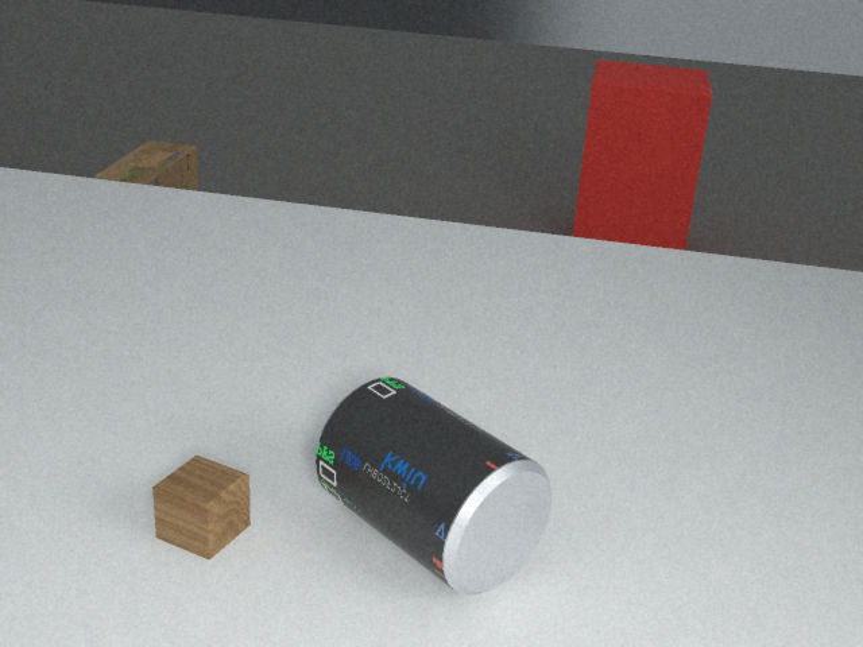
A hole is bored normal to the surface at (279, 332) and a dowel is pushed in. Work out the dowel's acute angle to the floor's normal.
Approximately 0°
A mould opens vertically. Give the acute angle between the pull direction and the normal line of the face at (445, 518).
Approximately 62°
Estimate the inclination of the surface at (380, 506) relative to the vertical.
Approximately 3°
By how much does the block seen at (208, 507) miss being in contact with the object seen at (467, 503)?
Approximately 35 mm
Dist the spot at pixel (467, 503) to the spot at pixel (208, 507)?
Approximately 132 mm
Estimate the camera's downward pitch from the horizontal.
Approximately 26°
